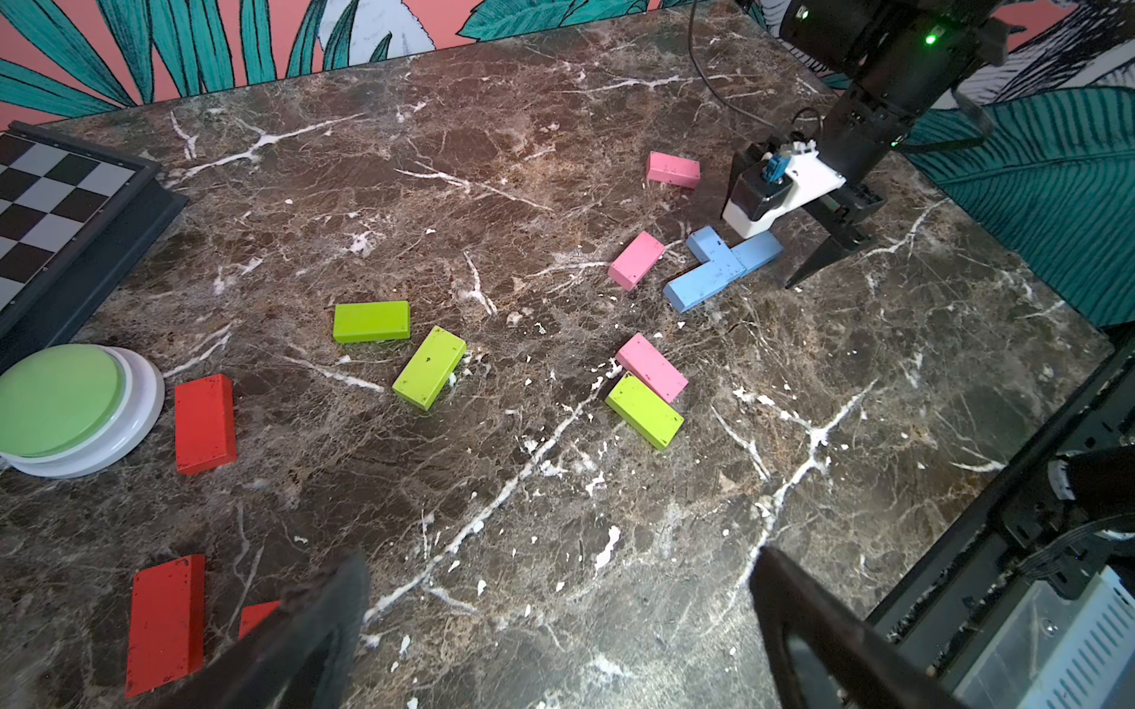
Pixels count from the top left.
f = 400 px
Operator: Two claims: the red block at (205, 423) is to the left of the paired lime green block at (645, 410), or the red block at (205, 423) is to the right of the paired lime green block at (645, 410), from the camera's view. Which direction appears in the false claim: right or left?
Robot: right
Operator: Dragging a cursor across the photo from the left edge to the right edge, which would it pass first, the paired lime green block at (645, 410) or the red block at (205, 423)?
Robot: the red block
